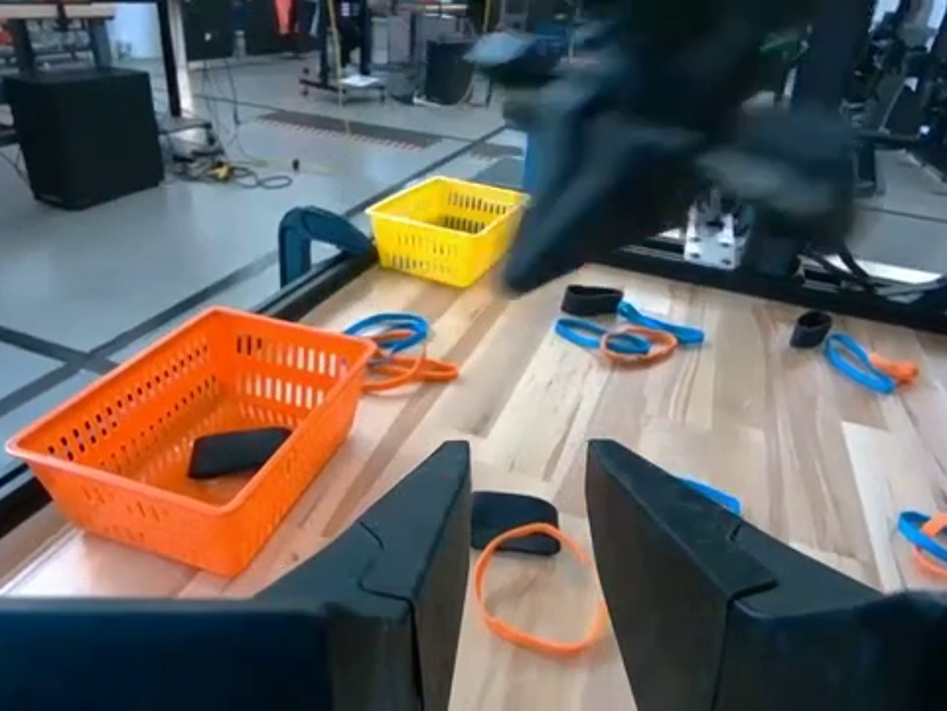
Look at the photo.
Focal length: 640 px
The orange basket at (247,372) sideways from the fingers: how far?
Left: 6.1in.
How much farther forward along the gripper's axis is the orange basket than the fingertips?
~10.9in.
